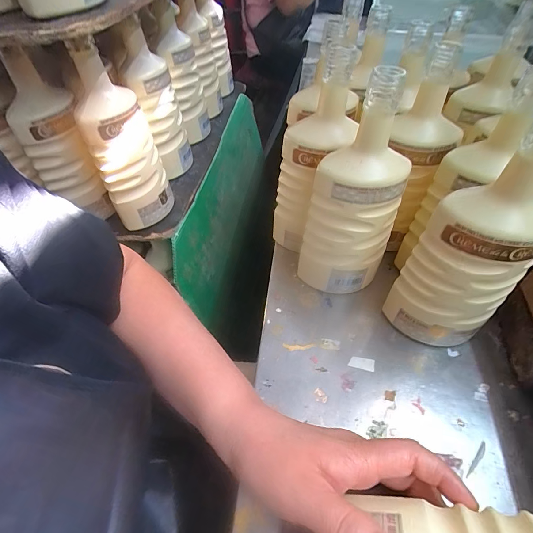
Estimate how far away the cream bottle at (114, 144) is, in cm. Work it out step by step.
Endpoints: (76, 39), (157, 223)
Real size ≈ 27.1 cm
Apparent size = √((157 − 76)² + (223 − 39)²) = 201 px
Focal length ≈ 330 px
Depth = focal length × real size / apparent size = 330 × 27.1 / 201 = 44.5 cm
